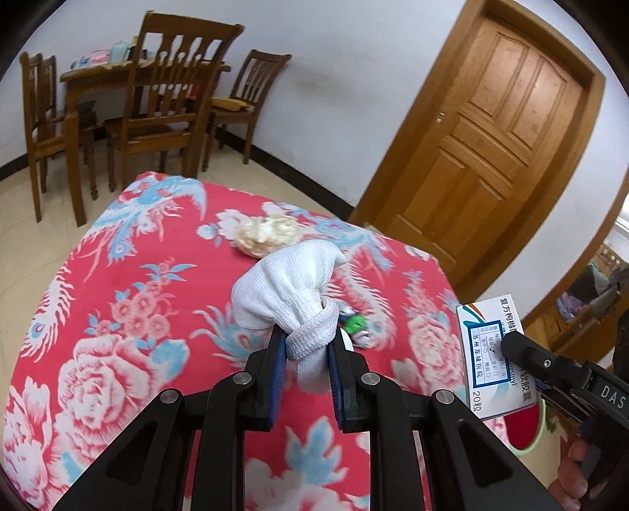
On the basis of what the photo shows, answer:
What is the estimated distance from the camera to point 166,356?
15.6 cm

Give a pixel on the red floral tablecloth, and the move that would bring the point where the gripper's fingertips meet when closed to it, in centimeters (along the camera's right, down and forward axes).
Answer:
(118, 315), offset (-16.2, 0.4, 2.7)

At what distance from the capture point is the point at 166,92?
0.61m

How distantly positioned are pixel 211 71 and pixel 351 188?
3.554ft

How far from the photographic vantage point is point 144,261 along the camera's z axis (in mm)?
205

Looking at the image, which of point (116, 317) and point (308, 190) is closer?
point (116, 317)

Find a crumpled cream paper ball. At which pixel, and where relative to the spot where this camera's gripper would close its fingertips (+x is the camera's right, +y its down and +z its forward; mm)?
(267, 234), offset (-41, -69, 108)

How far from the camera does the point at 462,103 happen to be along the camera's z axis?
1.00 m

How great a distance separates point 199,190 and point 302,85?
151.5 cm

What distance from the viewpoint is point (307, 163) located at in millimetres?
1575

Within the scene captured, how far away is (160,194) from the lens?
281 millimetres

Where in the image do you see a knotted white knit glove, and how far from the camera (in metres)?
(291,291), 0.109 metres

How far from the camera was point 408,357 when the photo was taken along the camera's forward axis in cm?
24.9

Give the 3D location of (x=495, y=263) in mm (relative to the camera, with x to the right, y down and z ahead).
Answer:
(1089, -35, 1112)

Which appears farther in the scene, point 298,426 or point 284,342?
point 298,426

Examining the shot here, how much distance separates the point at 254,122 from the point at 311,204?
2.472ft

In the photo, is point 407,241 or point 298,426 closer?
point 298,426

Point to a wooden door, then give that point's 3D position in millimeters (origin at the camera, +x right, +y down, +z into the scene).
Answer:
[491,138], at (1102, -791, 993)

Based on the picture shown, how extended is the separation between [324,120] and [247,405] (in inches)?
65.11

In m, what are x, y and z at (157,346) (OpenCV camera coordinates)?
(-0.121, 0.062, 0.158)

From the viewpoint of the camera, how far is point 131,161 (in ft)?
4.13
